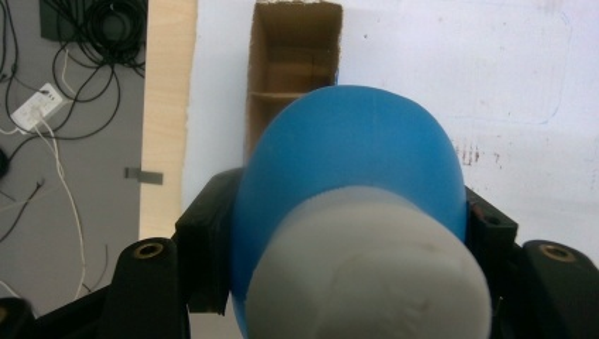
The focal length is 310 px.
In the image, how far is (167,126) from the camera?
0.533m

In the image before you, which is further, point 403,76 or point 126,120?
point 126,120

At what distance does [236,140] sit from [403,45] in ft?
1.025

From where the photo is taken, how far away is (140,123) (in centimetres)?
118.3

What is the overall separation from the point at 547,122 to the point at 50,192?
1.599 metres

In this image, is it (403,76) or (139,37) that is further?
(139,37)

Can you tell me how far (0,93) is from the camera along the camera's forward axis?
118.3 centimetres

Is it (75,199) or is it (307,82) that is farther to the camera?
(75,199)

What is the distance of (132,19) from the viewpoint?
1120 mm

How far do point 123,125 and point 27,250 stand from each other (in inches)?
26.42

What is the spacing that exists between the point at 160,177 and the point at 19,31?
1150 mm

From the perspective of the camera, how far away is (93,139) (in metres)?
1.198

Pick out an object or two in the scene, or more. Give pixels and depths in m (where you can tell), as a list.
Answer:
- white cap [368, 276]
- box [293, 55]: 0.488 m
- power strip [43, 106]: 1.179 m

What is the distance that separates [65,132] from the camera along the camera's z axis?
1.197m

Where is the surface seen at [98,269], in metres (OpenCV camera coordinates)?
(-0.826, 0.406, 1.246)

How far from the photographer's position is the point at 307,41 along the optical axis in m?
0.458

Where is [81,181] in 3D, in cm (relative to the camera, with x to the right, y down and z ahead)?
(-87.6, 4.7, 121.9)

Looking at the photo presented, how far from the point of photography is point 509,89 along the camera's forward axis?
491mm
